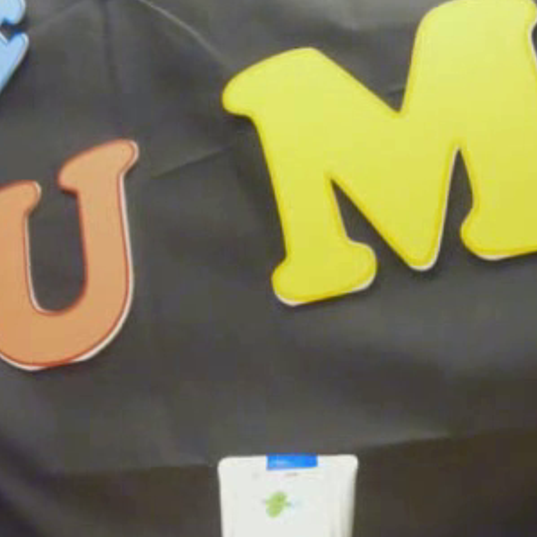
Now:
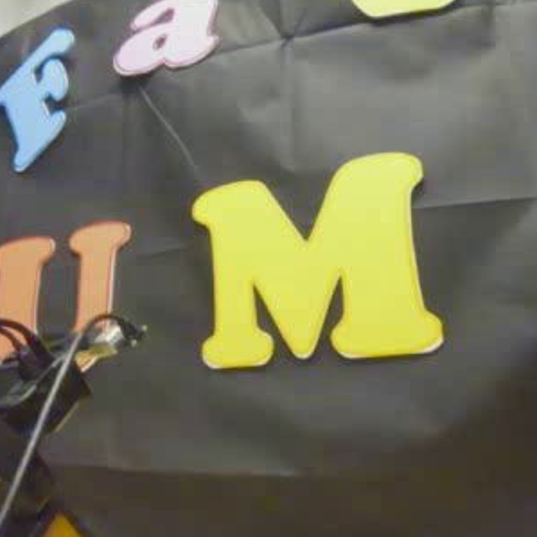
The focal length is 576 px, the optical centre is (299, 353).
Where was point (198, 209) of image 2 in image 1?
[231, 97]
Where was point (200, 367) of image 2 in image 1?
[272, 306]
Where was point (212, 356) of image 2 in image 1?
[288, 288]
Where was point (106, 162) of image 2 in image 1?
[90, 75]
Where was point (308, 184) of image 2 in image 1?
[382, 42]
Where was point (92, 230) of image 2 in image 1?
[87, 159]
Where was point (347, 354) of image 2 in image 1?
[488, 255]
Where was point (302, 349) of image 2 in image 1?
[421, 257]
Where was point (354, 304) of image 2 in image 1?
[486, 184]
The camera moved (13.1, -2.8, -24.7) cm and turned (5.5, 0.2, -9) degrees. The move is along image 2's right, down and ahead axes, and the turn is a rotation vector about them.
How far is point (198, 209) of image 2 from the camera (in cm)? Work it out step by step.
Same point in image 1: (231, 97)
Lens distortion: too large to triangulate
Depth ≈ 90.5 cm
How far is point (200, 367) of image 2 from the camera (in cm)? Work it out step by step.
Same point in image 1: (272, 306)
Lens distortion: too large to triangulate
Depth ≈ 87.5 cm
